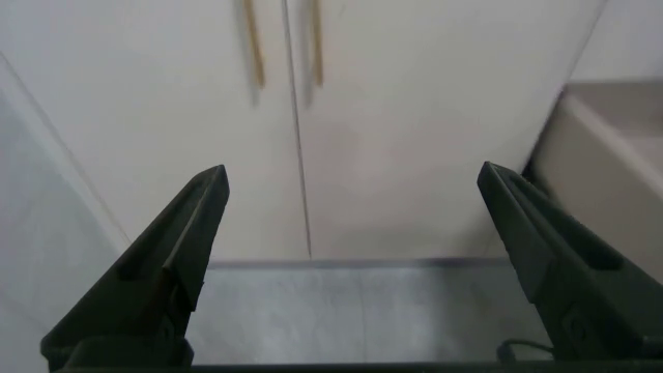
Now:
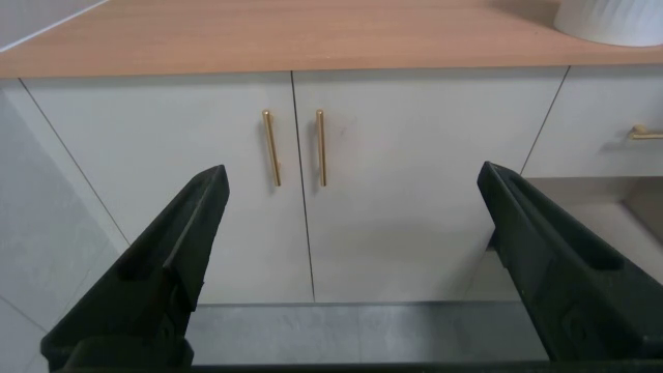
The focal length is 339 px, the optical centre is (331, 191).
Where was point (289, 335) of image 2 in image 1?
[281, 300]
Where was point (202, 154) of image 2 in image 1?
[162, 27]
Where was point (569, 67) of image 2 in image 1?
out of view
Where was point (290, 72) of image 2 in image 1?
out of view
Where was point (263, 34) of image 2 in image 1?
out of view
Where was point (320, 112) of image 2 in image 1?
out of view
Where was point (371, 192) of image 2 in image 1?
[379, 85]
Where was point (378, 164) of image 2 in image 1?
[388, 40]
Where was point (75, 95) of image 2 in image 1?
out of view
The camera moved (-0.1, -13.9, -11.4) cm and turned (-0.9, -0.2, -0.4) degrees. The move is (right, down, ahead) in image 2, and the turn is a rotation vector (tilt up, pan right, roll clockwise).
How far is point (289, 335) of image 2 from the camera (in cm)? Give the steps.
Match in image 1: (281, 300)
Lens distortion: small
Corrected for the turn = (281, 300) rotated by (0.9, 0.2, 0.4) degrees = (282, 294)
Disparity in y = 294 - 335 = -41 px
Pixels from centre = 294 - 191 = 103 px
Depth = (focal length * move down - pixels from centre * move ahead) / disparity = (339 * (-13.9) - 103 * (-11.4)) / (-41) = (-4712.1 - (-1174.2)) / (-41) = -3537.9 / (-41) = 86.3 cm
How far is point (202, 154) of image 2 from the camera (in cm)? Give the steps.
Match in image 1: (162, 27)
Lens distortion: small
Corrected for the turn = (162, 27) rotated by (0.9, 0.2, 0.4) degrees = (163, 19)
Disparity in y = 19 - 154 = -135 px
Pixels from centre = 19 - 191 = -172 px
Depth = (focal length * move down - pixels from centre * move ahead) / disparity = (339 * (-13.9) - (-172) * (-11.4)) / (-135) = (-4712.1 - 1960.8) / (-135) = -6672.9 / (-135) = 49.4 cm
